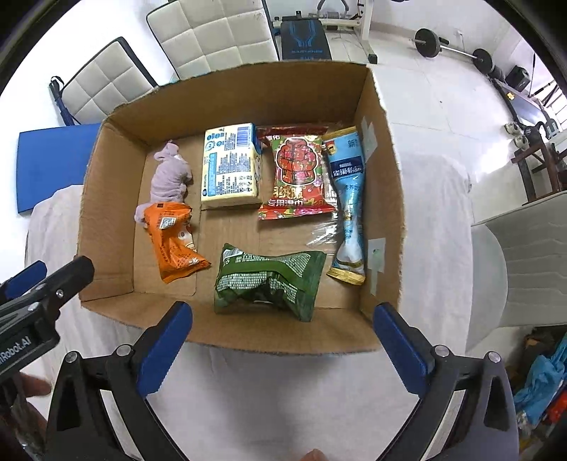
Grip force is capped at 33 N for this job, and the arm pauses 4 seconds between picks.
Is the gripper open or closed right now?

The gripper is open, with its two jaws spread wide apart.

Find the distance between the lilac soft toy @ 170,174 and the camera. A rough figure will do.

Approximately 0.22m.

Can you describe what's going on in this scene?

An open cardboard box sits on a pale surface, holding several snack packets, a small carton and a lilac soft toy. Black and blue gripper parts reach in from the bottom and left edges. Behind the box are cushioned seats, a white tiled floor and some exercise equipment.

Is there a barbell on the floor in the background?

Yes, there is.

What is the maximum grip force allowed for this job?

The grip force is capped at 33 N.

